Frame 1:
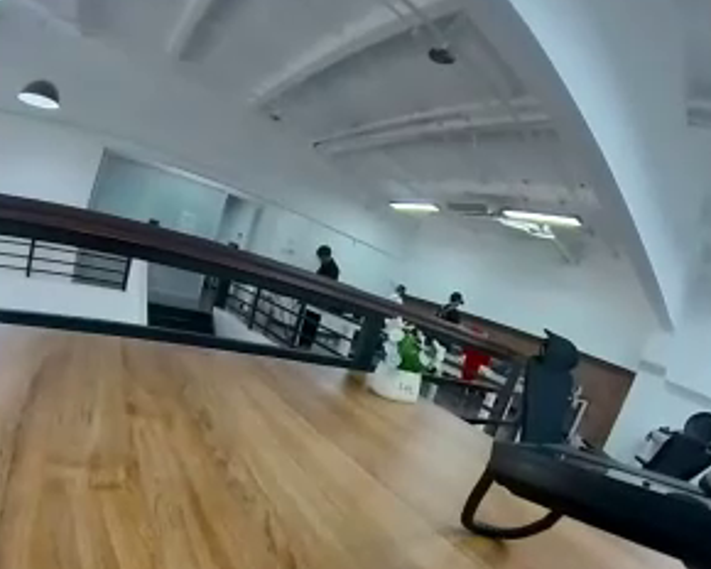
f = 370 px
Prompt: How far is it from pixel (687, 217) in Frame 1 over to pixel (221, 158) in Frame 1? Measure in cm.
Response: distance from pixel (687, 217) in Frame 1 to pixel (221, 158) in Frame 1 is roughly 617 centimetres

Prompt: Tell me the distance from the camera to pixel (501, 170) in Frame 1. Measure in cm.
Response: Seen from the camera, pixel (501, 170) in Frame 1 lies at a depth of 518 centimetres.

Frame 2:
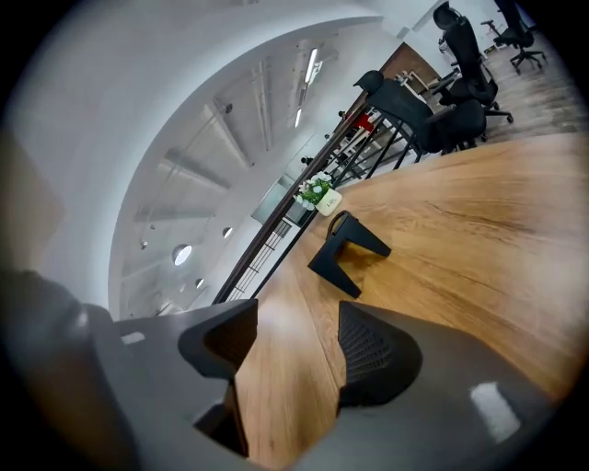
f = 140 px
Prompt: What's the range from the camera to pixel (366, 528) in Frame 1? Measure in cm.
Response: The depth of pixel (366, 528) in Frame 1 is 30 centimetres.

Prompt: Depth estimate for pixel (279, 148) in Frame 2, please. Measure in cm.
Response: Measured from the camera, pixel (279, 148) in Frame 2 is 558 centimetres away.

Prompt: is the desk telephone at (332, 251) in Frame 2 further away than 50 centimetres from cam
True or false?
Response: false

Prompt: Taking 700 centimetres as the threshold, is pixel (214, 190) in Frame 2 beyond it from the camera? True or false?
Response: false

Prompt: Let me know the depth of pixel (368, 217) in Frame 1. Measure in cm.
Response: The z-distance from the camera to pixel (368, 217) in Frame 1 is 719 centimetres.

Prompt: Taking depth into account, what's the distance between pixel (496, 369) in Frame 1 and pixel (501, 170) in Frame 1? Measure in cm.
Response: Pixel (496, 369) in Frame 1 and pixel (501, 170) in Frame 1 are 364 centimetres apart.

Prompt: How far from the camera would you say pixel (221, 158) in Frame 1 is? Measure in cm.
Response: By my estimate, pixel (221, 158) in Frame 1 is 605 centimetres from the camera.

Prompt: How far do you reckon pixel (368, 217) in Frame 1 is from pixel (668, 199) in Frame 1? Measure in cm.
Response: Straight-line distance, pixel (368, 217) in Frame 1 to pixel (668, 199) in Frame 1: 519 centimetres.

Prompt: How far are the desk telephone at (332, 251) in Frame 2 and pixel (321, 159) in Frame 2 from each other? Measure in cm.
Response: The straight-line distance between the desk telephone at (332, 251) in Frame 2 and pixel (321, 159) in Frame 2 is 88 centimetres.

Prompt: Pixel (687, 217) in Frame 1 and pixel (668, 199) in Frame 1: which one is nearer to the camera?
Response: Between pixel (668, 199) in Frame 1 and pixel (687, 217) in Frame 1, the nearer to the camera turns out to be pixel (668, 199) in Frame 1.

